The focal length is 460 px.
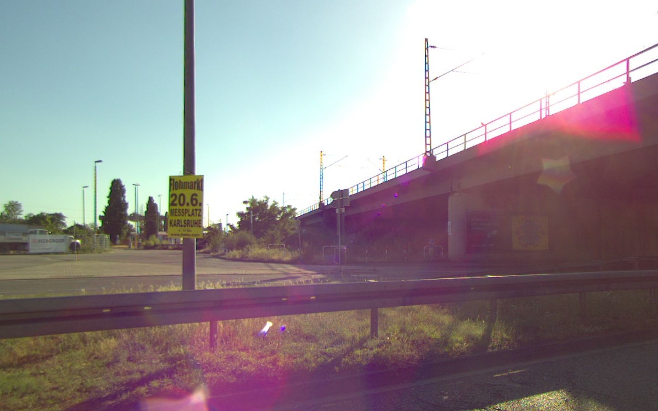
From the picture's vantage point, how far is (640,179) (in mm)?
29129

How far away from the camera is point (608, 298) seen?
8.17 m

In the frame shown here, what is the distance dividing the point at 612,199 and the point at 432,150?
17.5m

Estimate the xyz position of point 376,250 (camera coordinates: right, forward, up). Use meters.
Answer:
(3.43, 32.48, -3.11)

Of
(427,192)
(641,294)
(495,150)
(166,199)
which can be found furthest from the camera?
(427,192)

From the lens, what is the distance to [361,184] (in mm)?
51043

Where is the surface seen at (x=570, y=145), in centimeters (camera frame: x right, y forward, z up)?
(1154, 2149, 276)

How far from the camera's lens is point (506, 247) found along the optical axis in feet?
109

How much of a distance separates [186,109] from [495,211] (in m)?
29.7

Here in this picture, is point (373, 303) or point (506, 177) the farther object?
point (506, 177)

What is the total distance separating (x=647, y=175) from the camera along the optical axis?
2709 cm

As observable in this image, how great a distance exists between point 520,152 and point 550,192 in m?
14.6

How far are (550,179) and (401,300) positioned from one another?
26478 mm

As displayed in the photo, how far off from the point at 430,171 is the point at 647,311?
29.5 meters

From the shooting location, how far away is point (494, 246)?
107 feet

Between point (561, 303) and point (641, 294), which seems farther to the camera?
point (641, 294)

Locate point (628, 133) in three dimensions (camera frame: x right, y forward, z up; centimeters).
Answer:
(1222, 1821, 282)

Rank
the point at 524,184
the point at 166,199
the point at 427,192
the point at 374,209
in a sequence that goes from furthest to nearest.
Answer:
the point at 374,209 > the point at 427,192 > the point at 524,184 > the point at 166,199

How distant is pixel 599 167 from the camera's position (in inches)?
933

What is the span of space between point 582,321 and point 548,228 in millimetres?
31058

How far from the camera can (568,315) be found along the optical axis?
6686mm

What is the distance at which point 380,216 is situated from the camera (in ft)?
252

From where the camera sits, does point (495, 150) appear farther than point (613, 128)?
Yes
